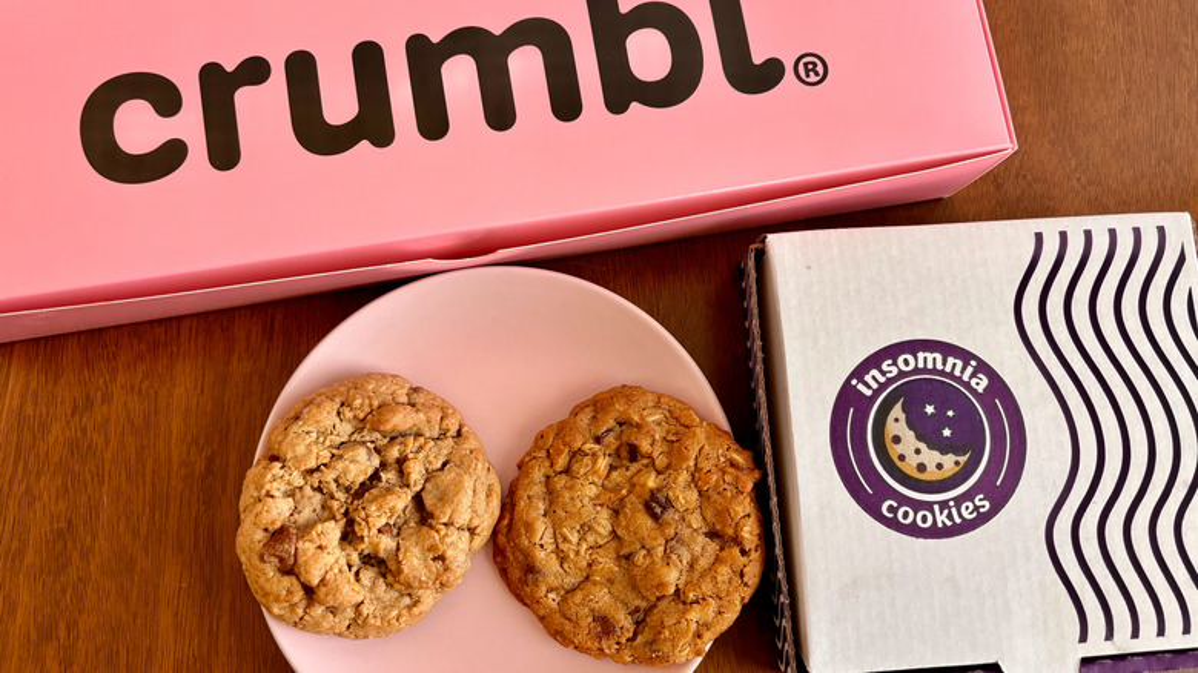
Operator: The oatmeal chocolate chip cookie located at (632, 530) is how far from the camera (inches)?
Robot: 14.8 in
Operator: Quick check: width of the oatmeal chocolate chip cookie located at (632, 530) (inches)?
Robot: 3.5 in
